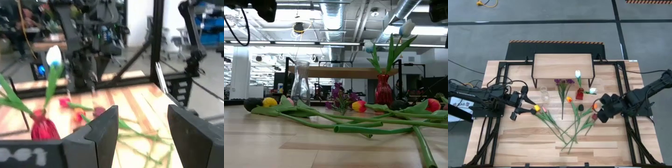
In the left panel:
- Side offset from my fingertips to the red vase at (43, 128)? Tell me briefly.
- The left/right gap between the gripper fingers and the red vase at (43, 128) measures 0.227m left.
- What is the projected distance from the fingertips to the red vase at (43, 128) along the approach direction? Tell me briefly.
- The axial distance from the jaws to the red vase at (43, 128) is 0.215m.
